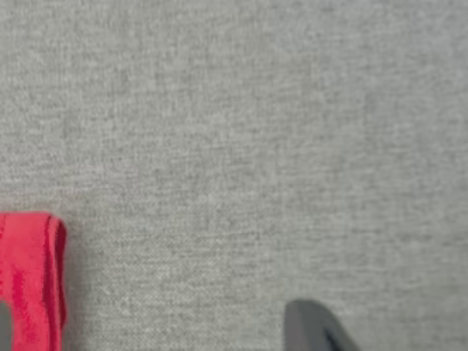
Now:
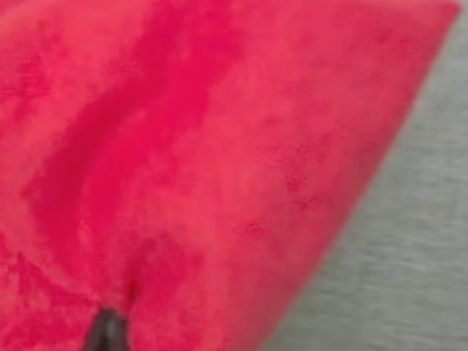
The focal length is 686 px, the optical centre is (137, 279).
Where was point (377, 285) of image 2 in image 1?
hidden
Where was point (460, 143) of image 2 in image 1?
[359, 195]
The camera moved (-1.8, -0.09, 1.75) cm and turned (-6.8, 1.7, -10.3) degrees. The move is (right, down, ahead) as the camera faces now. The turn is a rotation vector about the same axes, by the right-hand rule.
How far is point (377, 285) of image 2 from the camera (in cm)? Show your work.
Match in image 1: hidden, so can't triangulate
Depth ~ 15.8 cm
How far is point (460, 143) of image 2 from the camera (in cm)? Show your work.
Match in image 1: (359, 195)
Lens distortion: small
Corrected for the turn = (359, 195) rotated by (6.8, -1.7, 10.3) degrees = (359, 152)
Shift in x = 359 - 460 = -101 px
Pixels from centre = 359 - 137 = 222 px
Depth = (focal length * move right - pixels from centre * move ahead) / shift = (686 * (-1.8) - 222 * 1.75) / (-101) = (-1234.8 - 388.5) / (-101) = -1623.3 / (-101) = 16.1 cm
